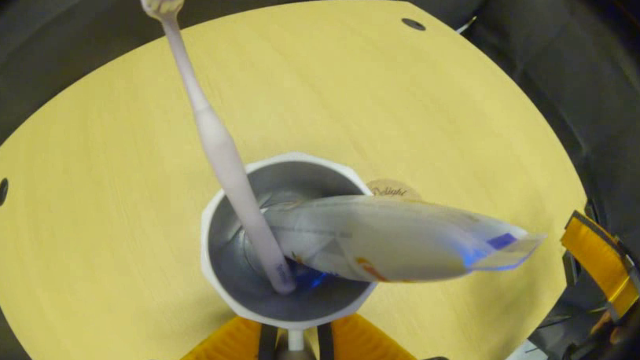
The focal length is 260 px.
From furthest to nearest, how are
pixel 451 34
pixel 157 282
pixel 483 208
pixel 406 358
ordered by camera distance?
pixel 451 34
pixel 483 208
pixel 157 282
pixel 406 358

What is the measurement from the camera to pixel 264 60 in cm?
33.3

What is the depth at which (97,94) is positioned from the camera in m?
0.290

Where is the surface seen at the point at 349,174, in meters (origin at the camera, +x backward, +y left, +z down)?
(-0.111, -0.013, -0.003)

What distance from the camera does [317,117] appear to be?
0.292 metres

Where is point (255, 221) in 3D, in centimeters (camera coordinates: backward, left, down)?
(-10.4, 2.8, 2.0)

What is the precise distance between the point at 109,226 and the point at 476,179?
0.460 m

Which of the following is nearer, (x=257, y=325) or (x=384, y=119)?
(x=257, y=325)

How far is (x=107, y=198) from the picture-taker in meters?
0.227

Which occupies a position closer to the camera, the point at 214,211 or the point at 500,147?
the point at 214,211

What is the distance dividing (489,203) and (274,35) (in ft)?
1.441

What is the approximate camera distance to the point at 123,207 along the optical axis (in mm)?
225

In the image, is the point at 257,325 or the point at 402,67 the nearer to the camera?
the point at 257,325

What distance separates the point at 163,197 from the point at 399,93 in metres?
0.337

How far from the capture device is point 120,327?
16.2 centimetres

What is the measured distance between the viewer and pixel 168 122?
0.909 ft

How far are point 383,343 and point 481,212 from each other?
0.250 meters

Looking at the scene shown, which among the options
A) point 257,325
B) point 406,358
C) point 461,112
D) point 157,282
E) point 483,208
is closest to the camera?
point 406,358

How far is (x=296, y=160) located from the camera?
0.373 ft

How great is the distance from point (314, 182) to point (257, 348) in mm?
96

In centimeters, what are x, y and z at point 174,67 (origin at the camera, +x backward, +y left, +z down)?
(-32.3, 23.0, -21.7)

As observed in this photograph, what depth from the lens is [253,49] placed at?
34.5cm

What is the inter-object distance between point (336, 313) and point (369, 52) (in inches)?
16.38
